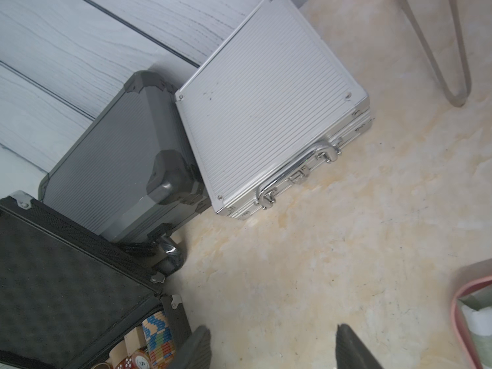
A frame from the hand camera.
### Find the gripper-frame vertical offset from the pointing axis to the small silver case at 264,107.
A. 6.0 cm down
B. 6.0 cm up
B

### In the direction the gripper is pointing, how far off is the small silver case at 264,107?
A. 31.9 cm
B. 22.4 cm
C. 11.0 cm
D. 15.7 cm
B

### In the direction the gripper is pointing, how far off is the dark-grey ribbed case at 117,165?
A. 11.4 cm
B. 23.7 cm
B

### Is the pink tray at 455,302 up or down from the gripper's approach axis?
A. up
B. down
B

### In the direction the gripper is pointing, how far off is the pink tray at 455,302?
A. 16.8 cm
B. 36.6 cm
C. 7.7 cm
C

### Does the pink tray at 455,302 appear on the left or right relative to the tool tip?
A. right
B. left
A

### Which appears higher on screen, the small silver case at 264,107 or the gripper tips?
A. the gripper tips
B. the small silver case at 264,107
B

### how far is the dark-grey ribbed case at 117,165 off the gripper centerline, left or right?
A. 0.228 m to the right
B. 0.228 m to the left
B

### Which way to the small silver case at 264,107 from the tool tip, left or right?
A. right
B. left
B

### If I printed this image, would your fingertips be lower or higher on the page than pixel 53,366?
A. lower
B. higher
B

